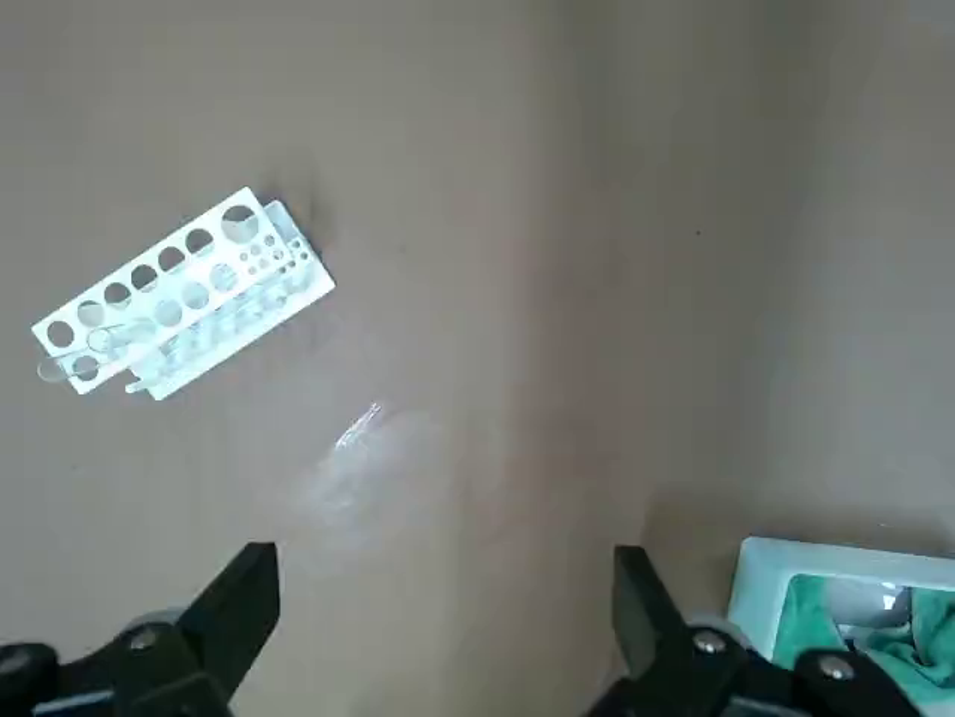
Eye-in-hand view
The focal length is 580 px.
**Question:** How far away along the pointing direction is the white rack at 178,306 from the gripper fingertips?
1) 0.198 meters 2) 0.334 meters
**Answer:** 2)

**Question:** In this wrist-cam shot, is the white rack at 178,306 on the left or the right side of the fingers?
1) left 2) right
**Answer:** 1)

